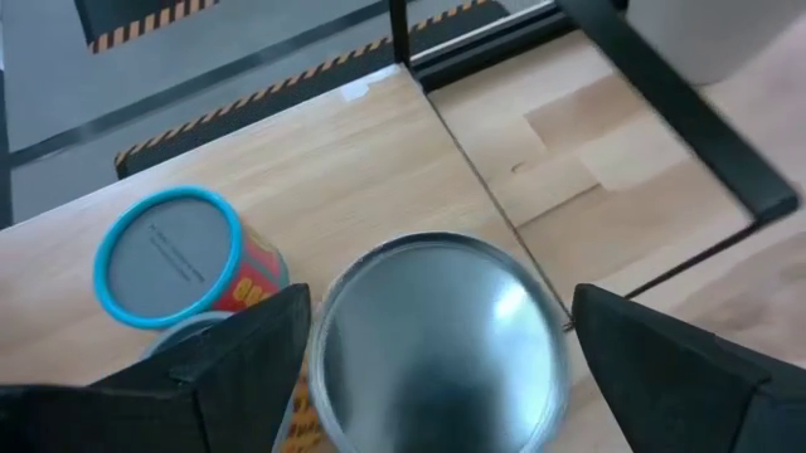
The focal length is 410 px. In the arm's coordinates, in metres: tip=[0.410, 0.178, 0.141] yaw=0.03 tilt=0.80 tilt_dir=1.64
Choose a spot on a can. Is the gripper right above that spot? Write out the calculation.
Can: pixel (185, 263)
Where the gripper would land: (434, 370)
Gap right in the picture ≈ -0.105 m
Gap up in the picture ≈ 0.032 m
Picture right, in the arm's axes = (cos(yaw), sin(yaw)) = (cos(0.03), sin(0.03)) = (1.000, 0.030)
Picture up, in the arm's axes = (-sin(yaw), cos(yaw)) = (-0.030, 1.000)
Move = gap right * picture right + gap up * picture up = -0.105 * (1.000, 0.030) + 0.032 * (-0.030, 1.000) = (-0.106, 0.029) m
New position = tip + move = (0.410, 0.178) + (-0.106, 0.029) = (0.304, 0.207) m
Length of the move = sqrt((-0.106)^2 + 0.029^2) = 0.110 m
Lined up (within 0.02 m)? 0.110 >= 0.02, so no
